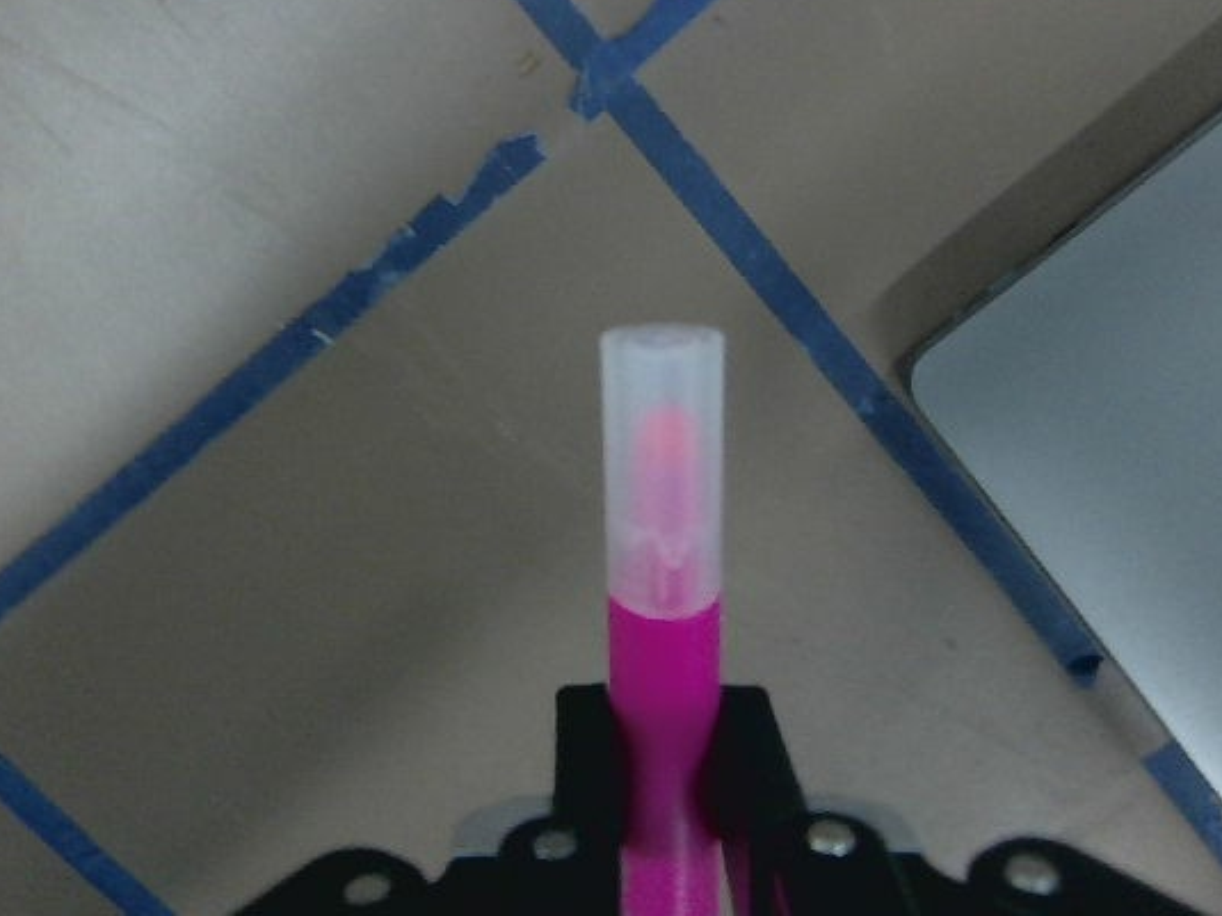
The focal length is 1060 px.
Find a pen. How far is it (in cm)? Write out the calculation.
Location: (661, 368)
Endpoints: (611, 620), (718, 620)
Size in pixels = 718 − 611 = 107 px
Physical size ≈ 1.5 cm
Depth = focal length × physical size / size in pixels = 1060 × 1.5 / 107 = 14.9 cm
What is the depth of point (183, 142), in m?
0.247
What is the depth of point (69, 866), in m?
0.293
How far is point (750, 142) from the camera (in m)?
0.250
